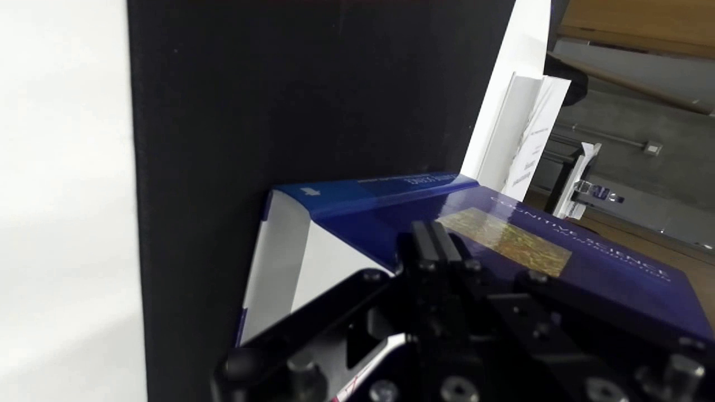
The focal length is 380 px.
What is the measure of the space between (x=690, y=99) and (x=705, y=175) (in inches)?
21.62

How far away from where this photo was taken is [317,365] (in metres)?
0.09

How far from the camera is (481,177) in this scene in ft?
1.72

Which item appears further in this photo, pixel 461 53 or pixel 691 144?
pixel 691 144

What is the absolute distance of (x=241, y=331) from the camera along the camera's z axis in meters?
0.24

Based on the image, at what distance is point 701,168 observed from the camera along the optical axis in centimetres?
267.7

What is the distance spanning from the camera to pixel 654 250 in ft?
10.20

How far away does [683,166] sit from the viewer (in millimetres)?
2721

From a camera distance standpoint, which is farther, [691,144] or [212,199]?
[691,144]

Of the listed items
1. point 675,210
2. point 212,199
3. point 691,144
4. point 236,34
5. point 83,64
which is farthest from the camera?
point 675,210

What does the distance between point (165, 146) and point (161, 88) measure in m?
0.02

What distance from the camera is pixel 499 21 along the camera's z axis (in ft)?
1.22

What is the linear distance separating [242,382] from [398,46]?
232 millimetres

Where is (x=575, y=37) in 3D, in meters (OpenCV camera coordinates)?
(1.889, -1.383, 3.236)

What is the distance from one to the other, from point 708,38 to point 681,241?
1.51 m

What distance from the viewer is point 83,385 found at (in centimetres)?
17.4

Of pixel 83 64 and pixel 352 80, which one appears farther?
pixel 352 80

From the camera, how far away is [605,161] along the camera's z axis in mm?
2949

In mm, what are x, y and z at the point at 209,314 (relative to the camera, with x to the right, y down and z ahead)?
(-81, 64, 216)

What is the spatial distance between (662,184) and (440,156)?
3238mm

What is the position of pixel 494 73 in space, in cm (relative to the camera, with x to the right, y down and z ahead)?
(15.9, -14.1, 42.5)

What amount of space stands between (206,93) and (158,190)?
46 mm

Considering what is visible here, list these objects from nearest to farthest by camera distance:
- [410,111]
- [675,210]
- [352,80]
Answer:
[352,80] → [410,111] → [675,210]
